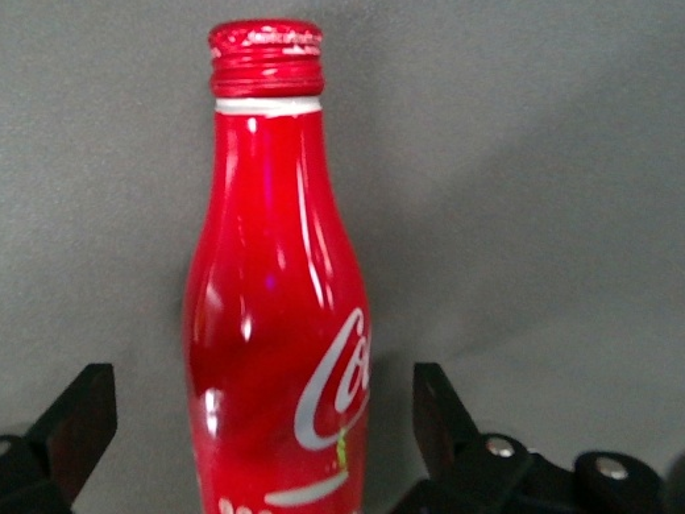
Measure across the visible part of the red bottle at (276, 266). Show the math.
Physical size ~ 4.3 cm
Opposite edges: (191, 266), (357, 266)
Size in pixels = 357 - 191 = 166 px
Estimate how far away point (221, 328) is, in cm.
12.3
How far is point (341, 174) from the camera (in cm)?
15.7
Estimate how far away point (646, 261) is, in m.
0.162
